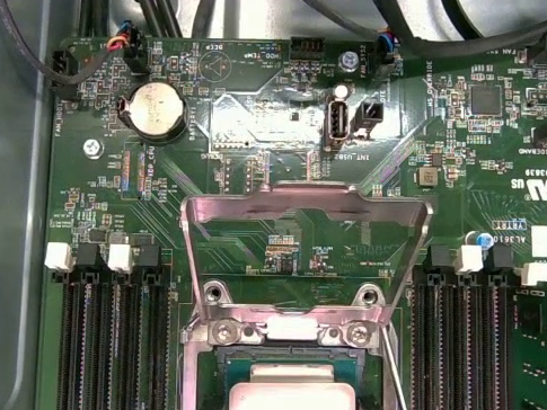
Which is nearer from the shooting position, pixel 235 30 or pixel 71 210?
pixel 71 210

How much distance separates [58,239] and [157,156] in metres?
0.047

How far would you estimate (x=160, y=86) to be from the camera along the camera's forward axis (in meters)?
0.164

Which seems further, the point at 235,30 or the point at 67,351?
the point at 235,30

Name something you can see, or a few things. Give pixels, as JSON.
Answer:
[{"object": "cpu cover", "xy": [305, 206]}]

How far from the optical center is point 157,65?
17.0cm

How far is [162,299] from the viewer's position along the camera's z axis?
0.513 ft

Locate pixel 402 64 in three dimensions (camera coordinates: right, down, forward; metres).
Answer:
(0.049, -0.053, 0.172)

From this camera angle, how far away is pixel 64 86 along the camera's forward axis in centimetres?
16.2

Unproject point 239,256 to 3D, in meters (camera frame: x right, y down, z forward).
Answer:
(-0.012, 0.019, 0.161)

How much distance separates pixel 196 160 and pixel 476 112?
0.106m

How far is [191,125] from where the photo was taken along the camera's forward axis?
16.7 centimetres

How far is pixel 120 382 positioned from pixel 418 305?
0.109 m

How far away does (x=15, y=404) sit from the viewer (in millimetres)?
144

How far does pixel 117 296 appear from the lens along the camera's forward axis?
0.506ft

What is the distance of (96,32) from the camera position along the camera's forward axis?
18.6 centimetres

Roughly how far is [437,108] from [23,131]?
0.149m

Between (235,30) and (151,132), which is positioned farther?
(235,30)
